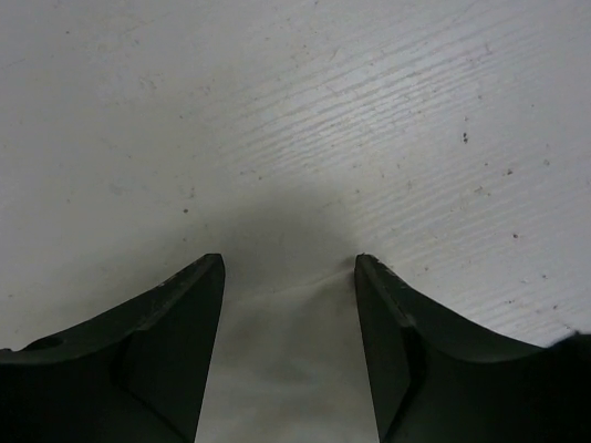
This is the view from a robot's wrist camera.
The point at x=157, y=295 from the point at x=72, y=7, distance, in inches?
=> 4.4 in or so.
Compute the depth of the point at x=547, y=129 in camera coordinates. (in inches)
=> 6.1 in from the camera.
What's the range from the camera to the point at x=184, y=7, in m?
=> Approximately 0.149 m.
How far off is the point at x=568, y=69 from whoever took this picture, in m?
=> It's roughly 0.153 m from the lens.
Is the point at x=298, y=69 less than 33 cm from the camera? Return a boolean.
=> True
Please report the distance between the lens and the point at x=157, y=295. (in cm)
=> 10.5 cm.
